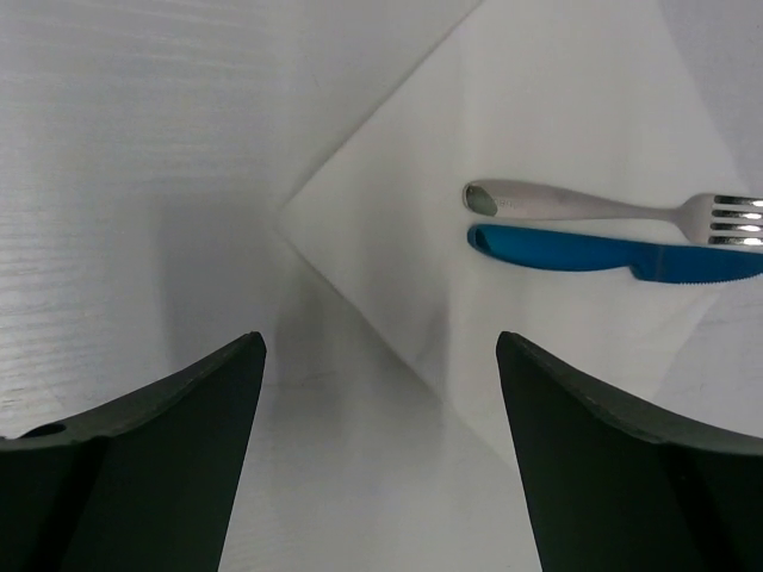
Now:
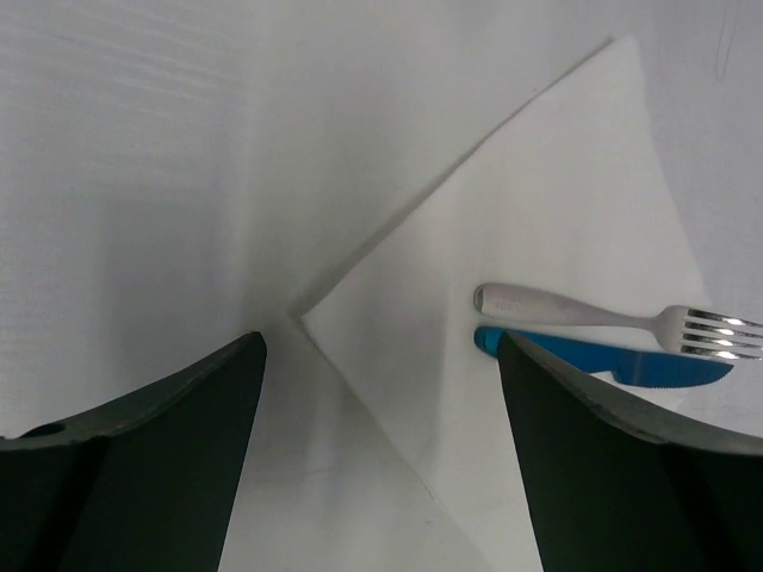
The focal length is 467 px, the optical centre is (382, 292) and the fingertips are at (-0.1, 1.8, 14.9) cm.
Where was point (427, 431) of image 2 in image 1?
[425, 334]
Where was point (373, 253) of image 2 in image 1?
[341, 150]
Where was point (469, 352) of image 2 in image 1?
[463, 253]
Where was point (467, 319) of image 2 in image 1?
[459, 219]
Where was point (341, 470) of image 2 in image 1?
[344, 374]
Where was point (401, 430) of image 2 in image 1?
[398, 335]
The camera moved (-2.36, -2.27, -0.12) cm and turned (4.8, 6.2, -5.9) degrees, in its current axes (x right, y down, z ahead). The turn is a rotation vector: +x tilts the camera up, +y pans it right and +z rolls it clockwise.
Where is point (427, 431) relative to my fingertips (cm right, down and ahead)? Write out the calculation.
Match in image 1: (425, 334)
Lens distortion: small
Corrected for the turn = (425, 334) rotated by (-4.8, -6.2, 5.9) degrees = (368, 375)
Disparity in x = 368 - 427 = -59 px
Pixels from centre = 368 - 382 = -14 px
Depth = (focal length * move right - pixels from centre * move ahead) / disparity = (467 * (-2.36) - (-14) * (-0.12)) / (-59) = (-1102.12 - 1.68) / (-59) = -1103.8 / (-59) = 18.7 cm
Right of the camera = (x - centre x) * depth / focal length = (427 - 382) * 18.7 / 467 = 1.8 cm
Down from the camera = (y - centre y) * depth / focal length = (431 - 292) * 18.7 / 467 = 5.6 cm
From the fingertips = (right, down, depth) - fingertips = (1.8, 5.6, 18.7) - (-0.1, 1.8, 14.9) = (1.9, 3.8, 3.8) cm
Between the fingers? no
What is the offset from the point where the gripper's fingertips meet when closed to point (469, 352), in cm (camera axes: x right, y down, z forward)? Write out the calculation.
Match in image 1: (463, 253)
Lens distortion: small
Corrected for the turn = (463, 253) rotated by (-4.8, -6.2, 5.9) degrees = (413, 298)
Disparity in x = 413 - 469 = -56 px
Pixels from centre = 413 - 382 = 31 px
Depth = (focal length * move right - pixels from centre * move ahead) / disparity = (467 * (-2.36) - 31 * (-0.12)) / (-56) = (-1102.12 - (-3.72)) / (-56) = -1098.4 / (-56) = 19.6 cm
Right of the camera = (x - centre x) * depth / focal length = (469 - 382) * 19.6 / 467 = 3.7 cm
Down from the camera = (y - centre y) * depth / focal length = (352 - 292) * 19.6 / 467 = 2.5 cm
From the fingertips = (right, down, depth) - fingertips = (3.7, 2.5, 19.6) - (-0.1, 1.8, 14.9) = (3.8, 0.7, 4.7) cm
Between the fingers? no
